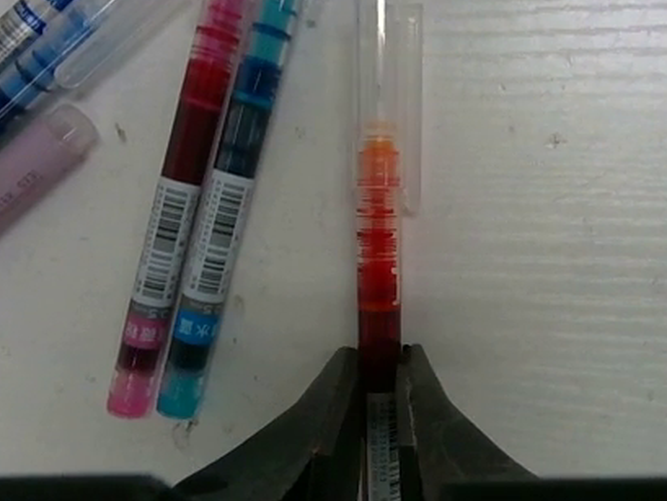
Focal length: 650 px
Q: Could you estimate how far the spot at x=39, y=294 is from the camera?
A: 166 millimetres
B: 361 millimetres
A: A
Q: Tell me the distance between the spot at x=26, y=323 and the spot at x=39, y=294.
A: 8 millimetres
Q: What's the z-distance of the spot at x=172, y=128 from the camera?
A: 75 millimetres
B: 150 millimetres
A: B
Q: Quick one: the spot at x=633, y=18 or the spot at x=144, y=126, which is farther out from the camera?
A: the spot at x=633, y=18
B: the spot at x=144, y=126
A: B
Q: Give me the range from the camera to the spot at x=49, y=196.
A: 81 millimetres
B: 163 millimetres
A: B
Q: What distance separates the spot at x=26, y=323 from the camera?
A: 167 millimetres
B: 274 millimetres
C: 102 millimetres
D: 62 millimetres
A: A
